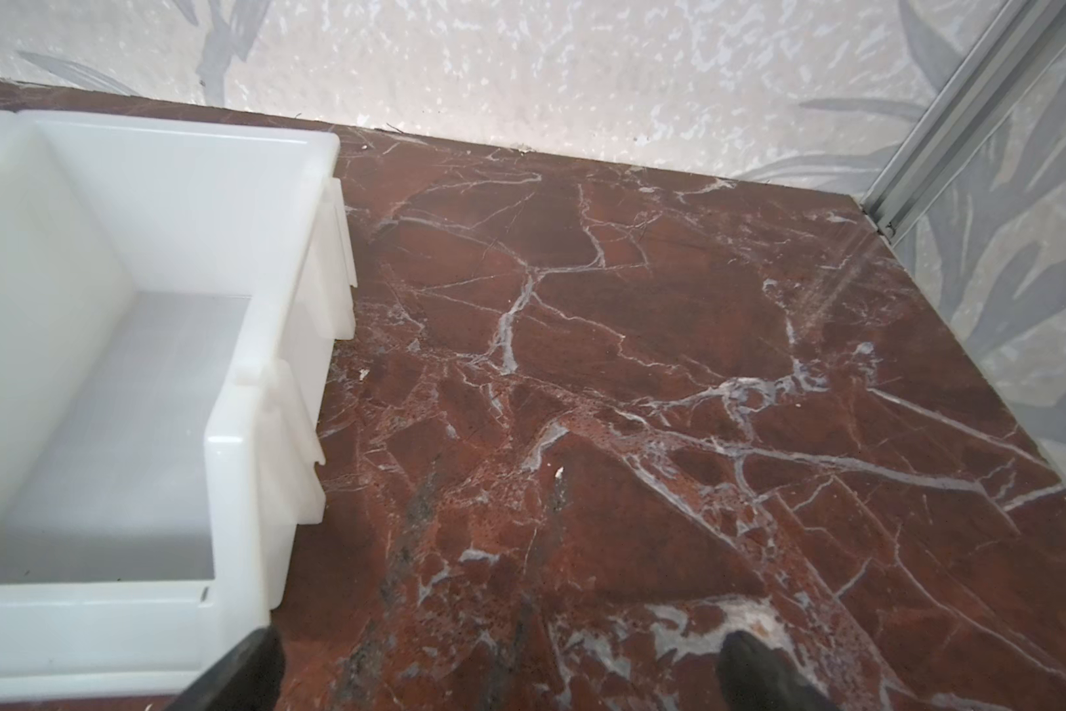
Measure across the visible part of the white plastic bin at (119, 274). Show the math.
Real size ≈ 18.8 cm
Edges: (118, 117), (118, 694)
Size in the image = 694 - 117 = 577 px
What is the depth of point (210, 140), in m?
0.176
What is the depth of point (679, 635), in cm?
15.8
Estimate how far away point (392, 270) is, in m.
0.260
